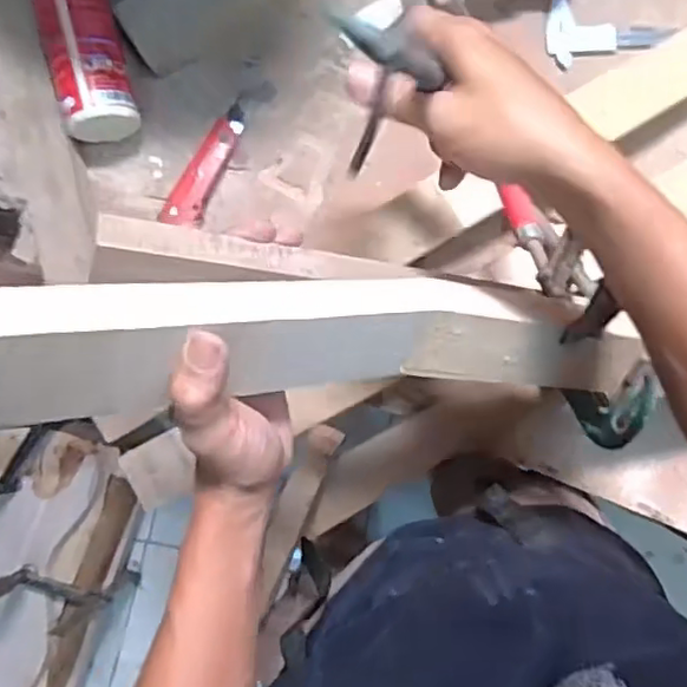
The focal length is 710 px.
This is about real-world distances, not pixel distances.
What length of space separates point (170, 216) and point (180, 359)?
0.398 metres

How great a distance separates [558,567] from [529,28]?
54.2cm

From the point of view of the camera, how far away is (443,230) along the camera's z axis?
654 mm

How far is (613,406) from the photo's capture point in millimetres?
542

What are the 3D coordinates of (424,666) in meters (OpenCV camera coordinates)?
(0.041, 0.155, 0.344)

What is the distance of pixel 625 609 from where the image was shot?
1.283 feet

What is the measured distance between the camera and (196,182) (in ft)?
2.341

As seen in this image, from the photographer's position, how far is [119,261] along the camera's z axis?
374 mm

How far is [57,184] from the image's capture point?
2.297 ft

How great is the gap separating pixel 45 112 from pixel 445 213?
1.271 ft

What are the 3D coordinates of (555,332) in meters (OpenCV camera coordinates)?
(0.145, -0.008, 0.465)

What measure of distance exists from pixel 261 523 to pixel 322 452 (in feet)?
0.801

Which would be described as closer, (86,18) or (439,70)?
(439,70)

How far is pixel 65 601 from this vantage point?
49.72 inches

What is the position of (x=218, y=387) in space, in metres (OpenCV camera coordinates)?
(-0.054, 0.020, 0.337)

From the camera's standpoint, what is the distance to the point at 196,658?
38.8 centimetres

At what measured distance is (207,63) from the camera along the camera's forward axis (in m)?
0.713

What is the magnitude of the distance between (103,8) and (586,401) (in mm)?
560

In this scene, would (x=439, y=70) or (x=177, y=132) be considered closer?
(x=439, y=70)

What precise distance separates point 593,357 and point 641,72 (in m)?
0.330
